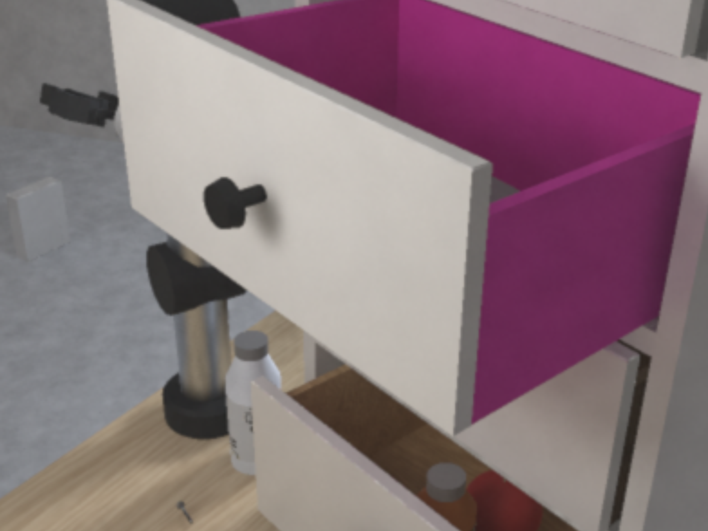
Which is the more faraway one, the spot at pixel (428,447) or the spot at pixel (320,71)? Answer: the spot at pixel (428,447)
In terms of depth, which comes first from the camera: the spot at pixel (69,96) or the spot at pixel (633,139)? Answer: the spot at pixel (633,139)
Find the distance between the spot at pixel (300,436) and the camera. Report lengths in cm. Spell it out. Answer: seventy-seven centimetres
Find the distance between the spot at pixel (130,56) and the camera. Report lengths in cm. Spell it out. Answer: sixty-one centimetres
